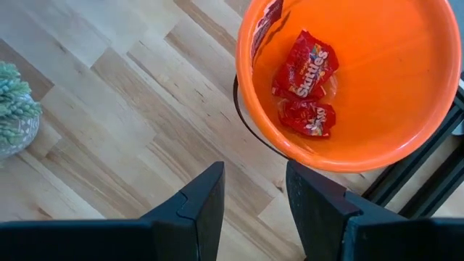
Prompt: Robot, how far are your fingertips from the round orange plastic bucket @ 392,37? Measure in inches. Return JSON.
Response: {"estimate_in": 8}

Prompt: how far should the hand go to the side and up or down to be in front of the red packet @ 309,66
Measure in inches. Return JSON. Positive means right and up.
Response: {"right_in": 3, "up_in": 1}

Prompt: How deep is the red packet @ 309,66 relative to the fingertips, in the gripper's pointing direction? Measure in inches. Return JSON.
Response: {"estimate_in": 7}

